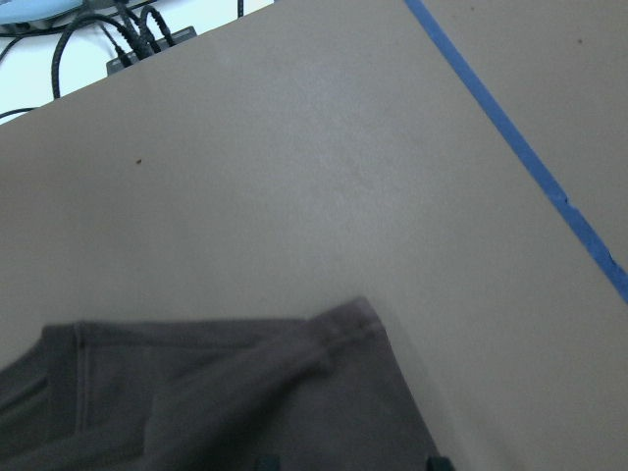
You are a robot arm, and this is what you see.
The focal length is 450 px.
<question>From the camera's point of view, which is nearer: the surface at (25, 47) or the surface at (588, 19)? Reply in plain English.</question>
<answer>Looking at the surface at (25, 47) and the surface at (588, 19), the camera sits closer to the surface at (588, 19).</answer>
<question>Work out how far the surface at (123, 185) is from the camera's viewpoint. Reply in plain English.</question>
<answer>The estimated depth of the surface at (123, 185) from the camera is 29.2 cm.</answer>
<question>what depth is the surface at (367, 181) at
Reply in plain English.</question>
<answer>By my estimate, the surface at (367, 181) is 27.6 cm from the camera.</answer>
